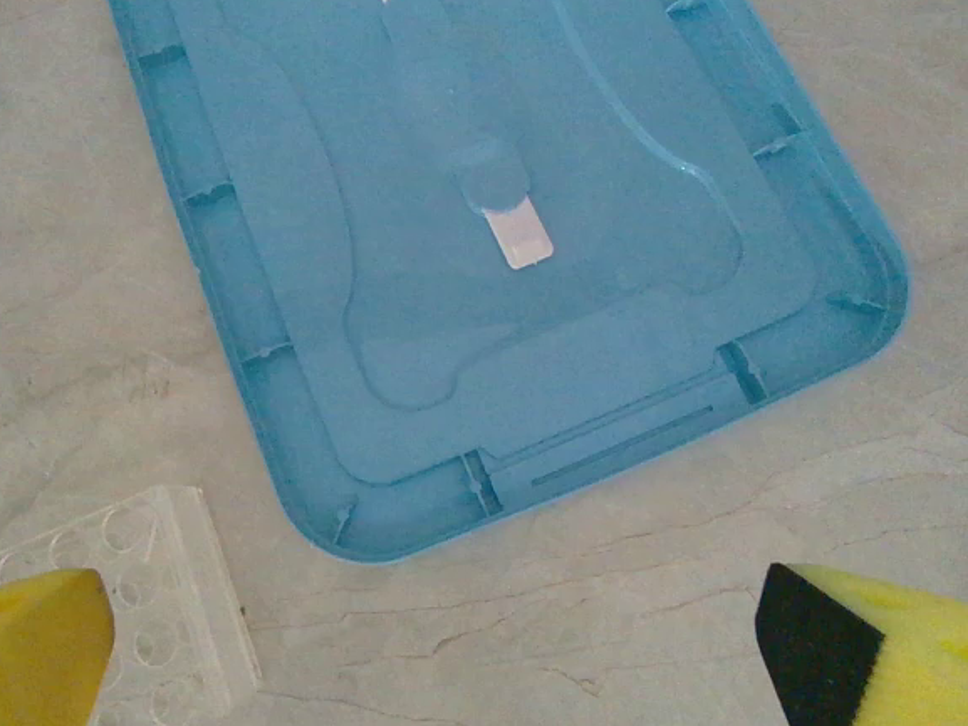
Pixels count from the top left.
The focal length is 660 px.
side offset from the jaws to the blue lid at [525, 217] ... 4 centimeters to the right.
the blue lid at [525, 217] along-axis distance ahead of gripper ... 19 centimeters.
